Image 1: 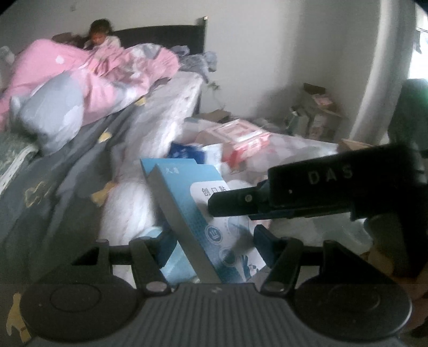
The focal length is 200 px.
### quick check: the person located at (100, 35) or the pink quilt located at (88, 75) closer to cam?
pink quilt

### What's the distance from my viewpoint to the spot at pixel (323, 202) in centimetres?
8.4

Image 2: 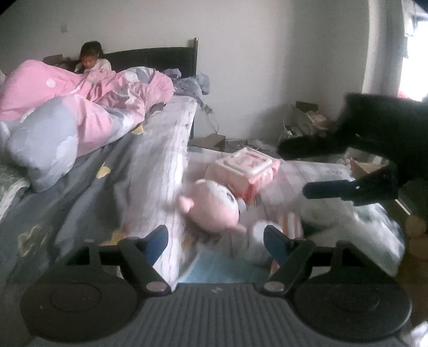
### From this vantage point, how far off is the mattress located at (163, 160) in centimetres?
40.6

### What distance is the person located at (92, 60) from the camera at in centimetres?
124.0

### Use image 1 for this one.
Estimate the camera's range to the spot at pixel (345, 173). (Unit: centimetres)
7.8

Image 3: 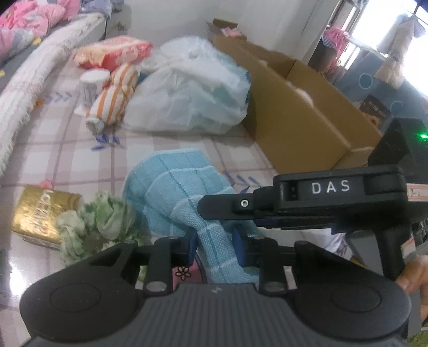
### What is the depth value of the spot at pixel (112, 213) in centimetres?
14.2

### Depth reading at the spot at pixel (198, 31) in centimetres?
151.9

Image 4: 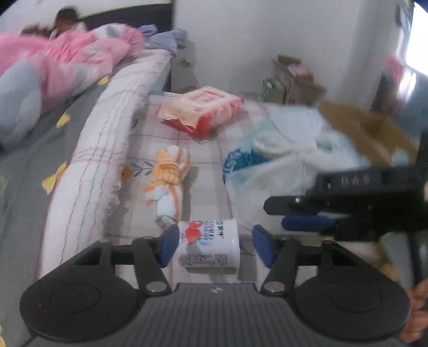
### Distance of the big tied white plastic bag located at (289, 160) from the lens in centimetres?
24.6

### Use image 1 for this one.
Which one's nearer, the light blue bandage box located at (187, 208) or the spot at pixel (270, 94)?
light blue bandage box located at (187, 208)

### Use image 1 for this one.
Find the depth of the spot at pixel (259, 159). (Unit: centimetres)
48.9

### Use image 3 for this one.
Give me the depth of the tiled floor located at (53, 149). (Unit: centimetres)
19.8

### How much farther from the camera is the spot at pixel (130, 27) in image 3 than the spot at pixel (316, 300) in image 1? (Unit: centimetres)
120.9

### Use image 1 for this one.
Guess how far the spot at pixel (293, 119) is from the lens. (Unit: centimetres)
166.9

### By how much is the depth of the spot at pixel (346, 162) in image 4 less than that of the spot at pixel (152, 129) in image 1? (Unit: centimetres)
20.9

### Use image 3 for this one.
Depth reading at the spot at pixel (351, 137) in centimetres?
41.3

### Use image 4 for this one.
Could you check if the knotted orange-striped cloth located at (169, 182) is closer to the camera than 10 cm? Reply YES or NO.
NO

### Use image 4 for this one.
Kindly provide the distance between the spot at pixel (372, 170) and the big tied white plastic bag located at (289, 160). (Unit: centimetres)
14.6

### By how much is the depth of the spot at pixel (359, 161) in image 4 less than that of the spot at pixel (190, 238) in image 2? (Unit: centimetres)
8.0

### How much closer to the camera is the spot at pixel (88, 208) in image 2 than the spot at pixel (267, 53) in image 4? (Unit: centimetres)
127.1

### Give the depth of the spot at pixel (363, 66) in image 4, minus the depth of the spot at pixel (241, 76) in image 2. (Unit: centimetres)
-57.6

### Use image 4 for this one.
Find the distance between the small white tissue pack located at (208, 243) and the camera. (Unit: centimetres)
17.6

